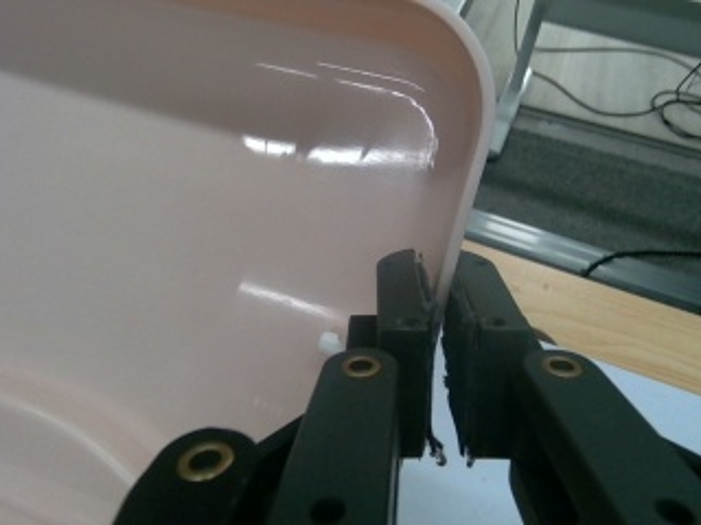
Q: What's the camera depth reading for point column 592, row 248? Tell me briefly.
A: That's 45.9 inches.
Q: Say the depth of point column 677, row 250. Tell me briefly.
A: Estimated at 45.7 inches.
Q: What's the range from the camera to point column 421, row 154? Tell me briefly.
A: 6.3 inches, roughly.
